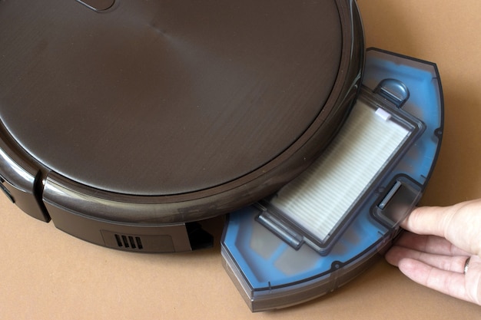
Question: distance camera the white pleated filter
Answer: 672 millimetres or so.

Question: Estimate the distance between the camera and the point at (290,225).
Answer: Somewhere near 655 millimetres.

Question: Measure the white pleated filter at (342,171) to the point at (330,136), straight line.
Answer: I'd say 28 millimetres.

Question: How far away does the point at (330,136) sit from the point where this was shot?
Answer: Depth: 662 millimetres.

Question: Report the point-to-point distance between the point at (330,28) and the point at (183,84).
Answer: I'd say 120 millimetres.

Question: The point at (183,84) closer than 490 millimetres to the lens? (yes/no)
Answer: No.

